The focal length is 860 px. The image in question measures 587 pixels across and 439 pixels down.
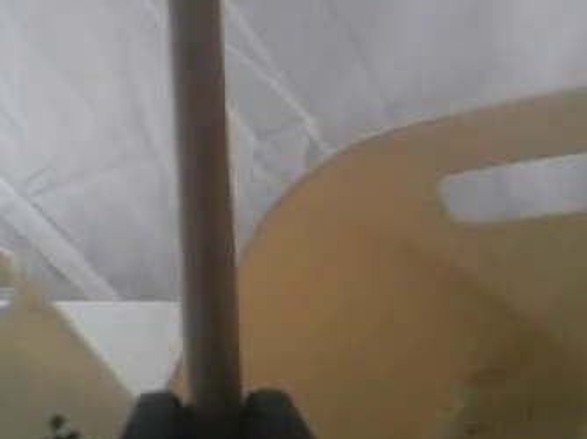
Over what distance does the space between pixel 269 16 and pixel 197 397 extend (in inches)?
14.99

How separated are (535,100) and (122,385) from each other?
30.9cm

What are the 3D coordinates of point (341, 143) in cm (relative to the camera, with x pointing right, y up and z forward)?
(2.9, 4.6, 53.0)

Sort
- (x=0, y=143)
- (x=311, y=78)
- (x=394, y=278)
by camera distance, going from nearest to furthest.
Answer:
(x=394, y=278)
(x=311, y=78)
(x=0, y=143)

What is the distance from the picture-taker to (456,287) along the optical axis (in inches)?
15.01

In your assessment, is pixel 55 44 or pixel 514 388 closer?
pixel 514 388

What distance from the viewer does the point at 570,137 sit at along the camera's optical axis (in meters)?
0.301

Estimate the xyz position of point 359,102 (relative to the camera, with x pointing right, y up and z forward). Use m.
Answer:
(0.036, 0.066, 0.494)

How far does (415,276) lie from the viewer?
0.378m

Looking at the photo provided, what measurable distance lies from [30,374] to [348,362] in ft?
0.547

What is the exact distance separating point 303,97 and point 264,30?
0.163 ft

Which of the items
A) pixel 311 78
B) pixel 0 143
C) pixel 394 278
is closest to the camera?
pixel 394 278

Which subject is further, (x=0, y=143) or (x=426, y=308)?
(x=0, y=143)

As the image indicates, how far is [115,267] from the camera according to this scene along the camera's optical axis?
0.783 meters

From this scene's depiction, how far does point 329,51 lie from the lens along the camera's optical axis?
0.471 meters

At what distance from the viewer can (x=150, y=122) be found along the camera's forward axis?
0.585 metres

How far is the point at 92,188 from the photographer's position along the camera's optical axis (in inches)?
26.85

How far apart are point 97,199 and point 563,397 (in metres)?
0.421

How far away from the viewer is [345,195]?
34.7 centimetres

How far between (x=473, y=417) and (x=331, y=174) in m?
0.138

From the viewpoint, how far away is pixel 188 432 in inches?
4.11

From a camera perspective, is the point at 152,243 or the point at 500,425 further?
the point at 152,243

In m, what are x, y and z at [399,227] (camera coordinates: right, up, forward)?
(0.043, -0.003, 0.361)
